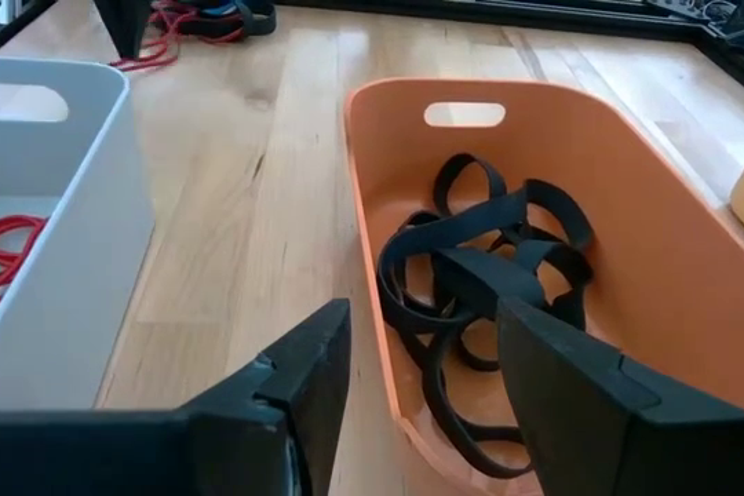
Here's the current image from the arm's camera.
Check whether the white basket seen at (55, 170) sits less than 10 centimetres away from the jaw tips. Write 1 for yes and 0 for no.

0

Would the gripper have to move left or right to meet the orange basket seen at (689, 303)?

right

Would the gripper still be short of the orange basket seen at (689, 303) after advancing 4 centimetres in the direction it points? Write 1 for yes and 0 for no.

1

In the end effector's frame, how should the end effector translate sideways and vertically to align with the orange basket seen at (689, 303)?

12.2 centimetres to the right and 3.3 centimetres down

